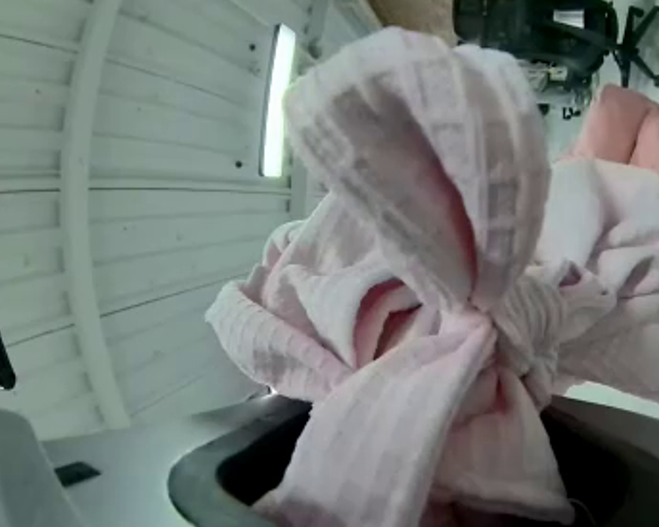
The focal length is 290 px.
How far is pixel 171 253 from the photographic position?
210.5 cm

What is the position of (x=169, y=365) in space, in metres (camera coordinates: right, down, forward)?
(-1.243, 0.753, 2.163)

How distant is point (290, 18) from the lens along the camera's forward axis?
2.49m

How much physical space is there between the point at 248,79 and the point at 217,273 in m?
1.65

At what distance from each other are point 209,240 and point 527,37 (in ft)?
8.34

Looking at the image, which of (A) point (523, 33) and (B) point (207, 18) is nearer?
(A) point (523, 33)

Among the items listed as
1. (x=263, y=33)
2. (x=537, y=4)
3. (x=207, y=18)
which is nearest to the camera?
(x=537, y=4)

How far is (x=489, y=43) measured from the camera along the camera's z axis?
108.0 cm

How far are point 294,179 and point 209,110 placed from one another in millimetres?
1160

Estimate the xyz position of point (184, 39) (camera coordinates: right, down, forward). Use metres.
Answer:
(-1.125, -1.522, 1.752)

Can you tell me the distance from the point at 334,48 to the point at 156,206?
9.386 ft

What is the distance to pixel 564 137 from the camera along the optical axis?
2416mm

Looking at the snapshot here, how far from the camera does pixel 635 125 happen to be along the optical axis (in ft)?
1.50

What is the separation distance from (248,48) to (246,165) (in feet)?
3.33

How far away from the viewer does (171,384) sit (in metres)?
2.18

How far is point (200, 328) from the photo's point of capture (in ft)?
7.83

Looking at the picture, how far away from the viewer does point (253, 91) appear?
2.42 meters

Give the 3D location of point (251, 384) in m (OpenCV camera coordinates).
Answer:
(-0.826, 1.210, 2.941)

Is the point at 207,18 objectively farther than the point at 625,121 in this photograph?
Yes

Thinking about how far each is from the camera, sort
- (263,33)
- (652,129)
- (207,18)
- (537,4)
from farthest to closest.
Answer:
1. (263,33)
2. (207,18)
3. (537,4)
4. (652,129)

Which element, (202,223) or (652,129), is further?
(202,223)

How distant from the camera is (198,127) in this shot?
208.1 cm

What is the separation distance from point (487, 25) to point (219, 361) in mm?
3085
